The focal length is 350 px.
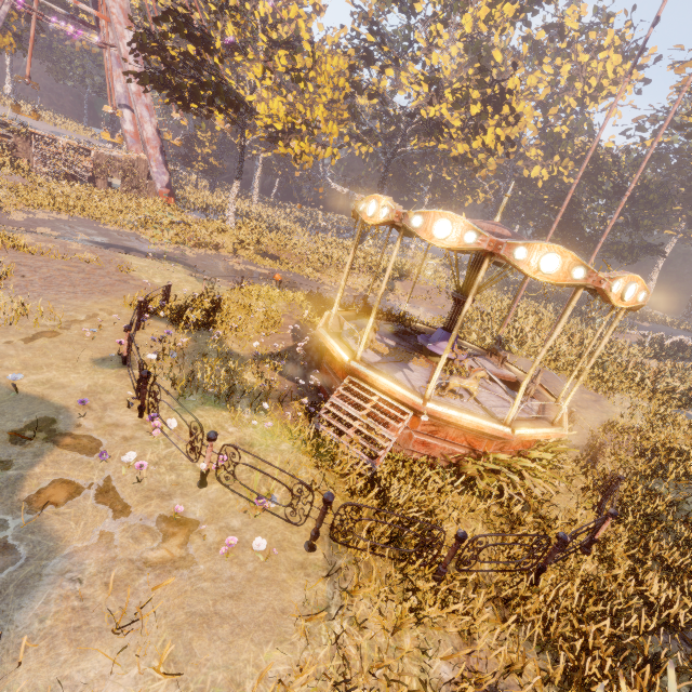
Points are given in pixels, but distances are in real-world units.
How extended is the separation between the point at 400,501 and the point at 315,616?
2.89 meters

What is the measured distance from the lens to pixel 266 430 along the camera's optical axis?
25.1ft

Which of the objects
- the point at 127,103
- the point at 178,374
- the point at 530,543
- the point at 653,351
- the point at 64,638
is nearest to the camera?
the point at 64,638

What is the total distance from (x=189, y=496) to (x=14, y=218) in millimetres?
19996

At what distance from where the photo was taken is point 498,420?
834 centimetres

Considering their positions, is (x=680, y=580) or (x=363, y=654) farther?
(x=680, y=580)

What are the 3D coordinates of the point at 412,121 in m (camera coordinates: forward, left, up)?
(36.47, -7.01, 23.65)

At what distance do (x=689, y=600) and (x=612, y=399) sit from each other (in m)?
8.66

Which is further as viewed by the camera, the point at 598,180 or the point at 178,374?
the point at 598,180

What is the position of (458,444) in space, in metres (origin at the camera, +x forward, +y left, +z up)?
(8.24, -2.69, -2.36)

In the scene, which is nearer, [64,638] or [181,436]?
[64,638]

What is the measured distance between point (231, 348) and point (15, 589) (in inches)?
291

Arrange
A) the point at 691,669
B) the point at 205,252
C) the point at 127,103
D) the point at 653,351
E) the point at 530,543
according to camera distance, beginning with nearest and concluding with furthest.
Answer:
the point at 691,669
the point at 530,543
the point at 205,252
the point at 653,351
the point at 127,103

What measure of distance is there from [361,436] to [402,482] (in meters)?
1.42

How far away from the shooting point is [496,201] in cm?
5538

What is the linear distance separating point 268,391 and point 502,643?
6.81 meters

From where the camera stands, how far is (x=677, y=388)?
1875cm

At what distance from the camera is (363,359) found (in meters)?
9.16

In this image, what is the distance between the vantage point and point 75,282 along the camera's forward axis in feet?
36.5

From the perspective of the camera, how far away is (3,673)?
311 cm

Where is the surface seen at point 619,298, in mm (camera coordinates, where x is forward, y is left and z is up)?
(6875, -5425, 935)

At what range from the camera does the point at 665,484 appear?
378 inches

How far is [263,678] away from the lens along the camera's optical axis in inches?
142
